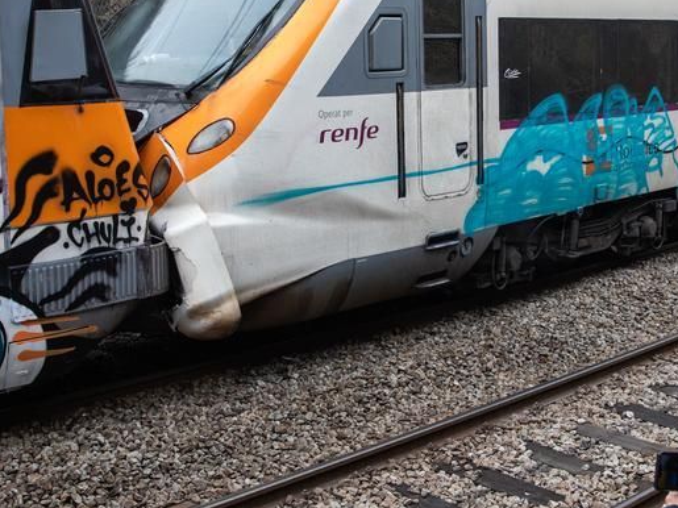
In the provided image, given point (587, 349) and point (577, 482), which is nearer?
point (577, 482)

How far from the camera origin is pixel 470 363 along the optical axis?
8.29 metres

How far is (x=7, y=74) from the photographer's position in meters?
6.16

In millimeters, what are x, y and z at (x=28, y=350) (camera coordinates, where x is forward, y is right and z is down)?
(6511, -1720, 532)

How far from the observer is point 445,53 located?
852cm

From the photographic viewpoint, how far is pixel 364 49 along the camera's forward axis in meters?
7.90

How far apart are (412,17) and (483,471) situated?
3.45 metres

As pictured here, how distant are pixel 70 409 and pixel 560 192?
4.65m

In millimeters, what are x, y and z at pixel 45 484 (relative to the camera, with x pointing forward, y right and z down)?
(6216, -1543, 1215)

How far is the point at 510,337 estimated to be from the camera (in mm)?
8949

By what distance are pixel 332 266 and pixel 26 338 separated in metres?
2.30

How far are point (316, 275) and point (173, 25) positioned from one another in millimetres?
2116

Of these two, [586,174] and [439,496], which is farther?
[586,174]

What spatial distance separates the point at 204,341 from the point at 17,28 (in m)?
3.05

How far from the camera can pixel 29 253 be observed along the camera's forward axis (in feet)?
20.9

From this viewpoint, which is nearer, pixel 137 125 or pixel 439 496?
pixel 439 496

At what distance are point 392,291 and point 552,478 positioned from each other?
259 centimetres

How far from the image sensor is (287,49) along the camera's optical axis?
24.7 feet

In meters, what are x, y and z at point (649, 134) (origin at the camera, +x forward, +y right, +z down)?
(10.70, 2.98, -1.14)

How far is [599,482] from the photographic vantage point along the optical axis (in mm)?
6322

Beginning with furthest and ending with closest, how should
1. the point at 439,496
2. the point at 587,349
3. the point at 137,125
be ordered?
the point at 587,349 > the point at 137,125 > the point at 439,496

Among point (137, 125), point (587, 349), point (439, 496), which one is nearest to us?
point (439, 496)

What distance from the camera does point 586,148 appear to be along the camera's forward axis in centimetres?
998
